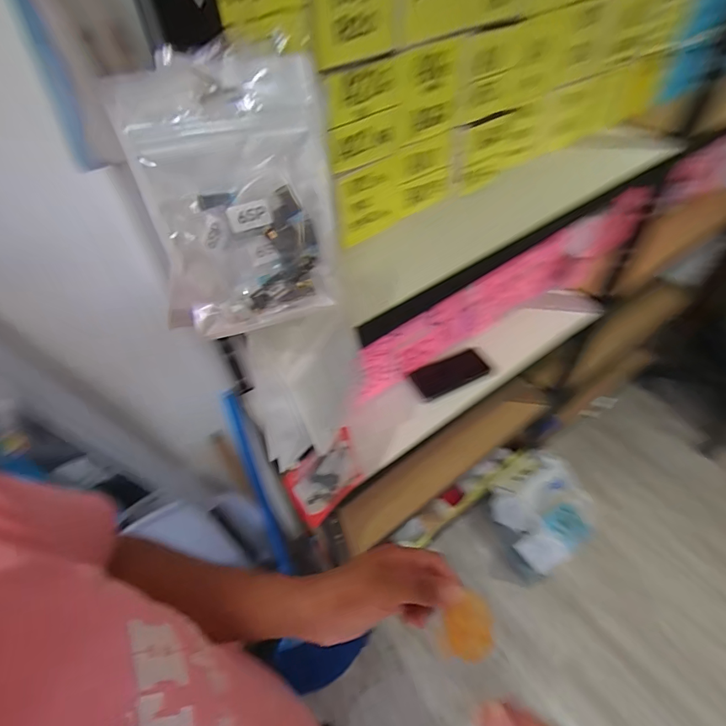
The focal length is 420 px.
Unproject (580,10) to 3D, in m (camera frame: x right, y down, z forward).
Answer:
(0.278, -0.450, 0.530)

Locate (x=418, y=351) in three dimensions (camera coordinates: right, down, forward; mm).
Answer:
(108, -23, 807)

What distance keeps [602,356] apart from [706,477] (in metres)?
0.772

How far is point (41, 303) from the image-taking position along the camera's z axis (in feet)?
1.917

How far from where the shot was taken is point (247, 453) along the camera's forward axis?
0.925 m

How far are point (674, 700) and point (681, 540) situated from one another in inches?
21.22

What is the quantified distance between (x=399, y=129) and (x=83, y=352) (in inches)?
23.11

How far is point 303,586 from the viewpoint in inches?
14.71

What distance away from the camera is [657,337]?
1605 mm

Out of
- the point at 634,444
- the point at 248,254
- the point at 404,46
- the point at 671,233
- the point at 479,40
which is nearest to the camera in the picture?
the point at 248,254

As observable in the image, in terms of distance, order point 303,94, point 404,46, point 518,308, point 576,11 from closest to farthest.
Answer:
point 303,94 → point 404,46 → point 576,11 → point 518,308

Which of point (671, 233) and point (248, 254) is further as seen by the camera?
point (671, 233)

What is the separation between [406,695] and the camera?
1147mm

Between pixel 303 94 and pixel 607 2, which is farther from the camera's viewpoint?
pixel 607 2

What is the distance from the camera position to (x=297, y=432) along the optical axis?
15.44 inches

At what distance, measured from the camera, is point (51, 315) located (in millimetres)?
605

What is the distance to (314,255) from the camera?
27.6 cm

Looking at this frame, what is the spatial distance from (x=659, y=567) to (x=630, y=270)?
3.791 ft

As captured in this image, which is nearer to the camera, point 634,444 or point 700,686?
point 700,686

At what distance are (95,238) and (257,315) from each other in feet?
1.073

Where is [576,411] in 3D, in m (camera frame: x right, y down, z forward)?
(0.792, 0.179, 1.540)

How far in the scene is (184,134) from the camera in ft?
0.694

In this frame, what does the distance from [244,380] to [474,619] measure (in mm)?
583
